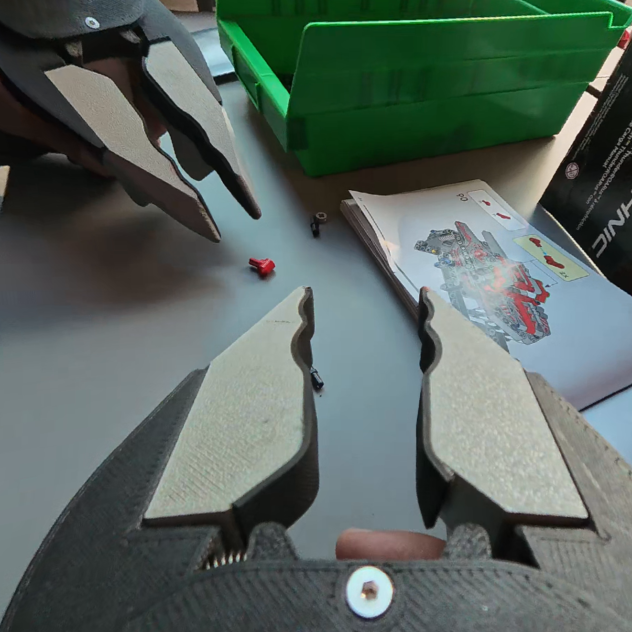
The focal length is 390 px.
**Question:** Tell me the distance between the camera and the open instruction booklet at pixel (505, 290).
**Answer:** about 8.5 in

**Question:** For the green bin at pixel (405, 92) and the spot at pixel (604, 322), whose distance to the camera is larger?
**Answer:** the green bin at pixel (405, 92)

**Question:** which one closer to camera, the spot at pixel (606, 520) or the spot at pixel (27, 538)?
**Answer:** the spot at pixel (606, 520)

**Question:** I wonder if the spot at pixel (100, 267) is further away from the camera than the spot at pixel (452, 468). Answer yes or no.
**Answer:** yes

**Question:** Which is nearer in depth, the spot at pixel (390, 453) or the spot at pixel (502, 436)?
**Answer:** the spot at pixel (502, 436)

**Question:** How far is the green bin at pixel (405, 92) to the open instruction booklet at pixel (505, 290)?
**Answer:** about 6.5 in

